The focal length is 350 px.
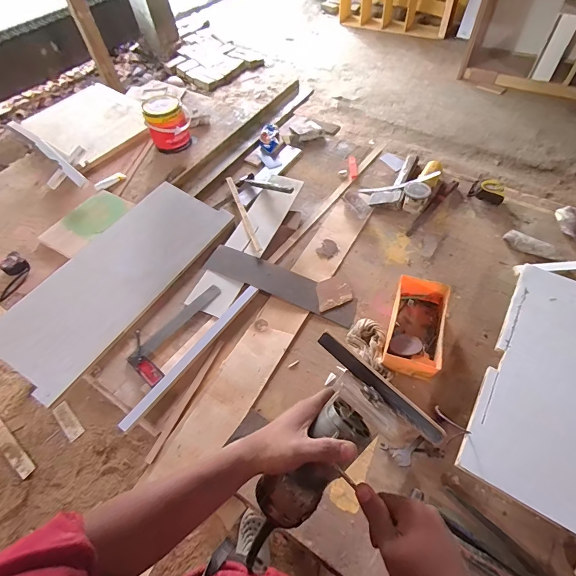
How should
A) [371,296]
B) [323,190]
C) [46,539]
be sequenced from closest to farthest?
[46,539]
[371,296]
[323,190]

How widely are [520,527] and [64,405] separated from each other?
1.76 meters

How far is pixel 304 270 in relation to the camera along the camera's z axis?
100.4 cm

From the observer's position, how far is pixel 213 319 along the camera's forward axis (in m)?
0.94

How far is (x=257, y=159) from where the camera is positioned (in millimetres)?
1330

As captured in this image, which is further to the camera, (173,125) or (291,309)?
(173,125)

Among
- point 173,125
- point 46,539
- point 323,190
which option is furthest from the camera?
point 173,125

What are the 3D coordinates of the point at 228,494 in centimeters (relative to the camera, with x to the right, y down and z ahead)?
(-7.3, 25.5, 42.6)

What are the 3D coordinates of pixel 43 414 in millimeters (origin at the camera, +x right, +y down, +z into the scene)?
(-1127, 583, 1595)

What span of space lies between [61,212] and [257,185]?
2.374 feet

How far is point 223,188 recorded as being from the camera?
123.9 cm

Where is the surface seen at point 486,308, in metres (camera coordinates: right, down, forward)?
(0.527, 0.055, 0.916)

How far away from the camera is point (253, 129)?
1.38 meters

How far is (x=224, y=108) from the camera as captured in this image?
1.59m

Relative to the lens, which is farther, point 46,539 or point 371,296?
point 371,296

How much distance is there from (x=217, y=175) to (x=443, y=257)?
82.8 centimetres

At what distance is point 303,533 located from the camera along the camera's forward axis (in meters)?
0.66

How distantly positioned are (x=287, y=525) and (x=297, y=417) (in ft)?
0.44

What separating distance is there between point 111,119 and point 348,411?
5.098 feet

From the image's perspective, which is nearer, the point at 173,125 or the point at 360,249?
the point at 360,249

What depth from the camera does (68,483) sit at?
144.2cm

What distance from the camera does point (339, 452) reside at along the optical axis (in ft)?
1.28

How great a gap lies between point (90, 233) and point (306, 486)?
109.1 centimetres
